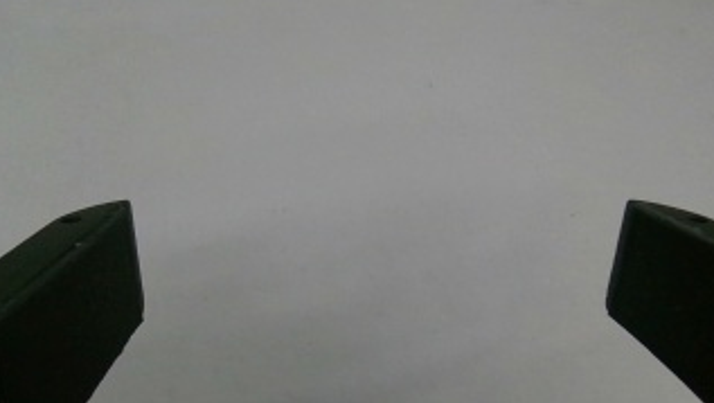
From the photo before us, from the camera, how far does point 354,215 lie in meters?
0.171

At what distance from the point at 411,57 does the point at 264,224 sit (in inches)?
4.33

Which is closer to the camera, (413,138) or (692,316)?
(692,316)

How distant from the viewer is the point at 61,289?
2.66 inches

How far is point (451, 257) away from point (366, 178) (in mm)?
42

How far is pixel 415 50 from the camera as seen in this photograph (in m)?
0.228

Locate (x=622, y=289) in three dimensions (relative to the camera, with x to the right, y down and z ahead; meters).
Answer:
(0.050, 0.017, 0.093)

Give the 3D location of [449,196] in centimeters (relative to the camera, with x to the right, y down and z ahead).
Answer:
(3.4, -0.2, 18.3)

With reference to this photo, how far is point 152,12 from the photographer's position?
0.215 m

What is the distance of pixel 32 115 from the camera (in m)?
0.173

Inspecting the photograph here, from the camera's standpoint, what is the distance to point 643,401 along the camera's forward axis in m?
0.150

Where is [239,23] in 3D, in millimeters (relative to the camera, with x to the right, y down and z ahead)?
(-53, -80, 219)

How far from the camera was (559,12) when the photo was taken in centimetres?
26.6

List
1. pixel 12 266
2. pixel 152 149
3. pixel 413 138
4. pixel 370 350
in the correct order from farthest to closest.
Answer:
pixel 413 138
pixel 152 149
pixel 370 350
pixel 12 266

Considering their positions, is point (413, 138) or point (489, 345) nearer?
point (489, 345)

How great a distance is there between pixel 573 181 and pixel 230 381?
5.85 inches

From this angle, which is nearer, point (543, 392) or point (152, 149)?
point (543, 392)

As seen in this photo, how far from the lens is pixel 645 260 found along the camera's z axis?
87 mm

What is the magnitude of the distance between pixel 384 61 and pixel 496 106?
0.174 ft

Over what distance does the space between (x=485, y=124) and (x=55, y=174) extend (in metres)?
0.164

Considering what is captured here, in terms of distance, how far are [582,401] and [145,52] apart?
0.204 meters

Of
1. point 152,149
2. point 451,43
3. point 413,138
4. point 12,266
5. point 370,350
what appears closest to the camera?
point 12,266

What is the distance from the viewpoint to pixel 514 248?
17.4cm
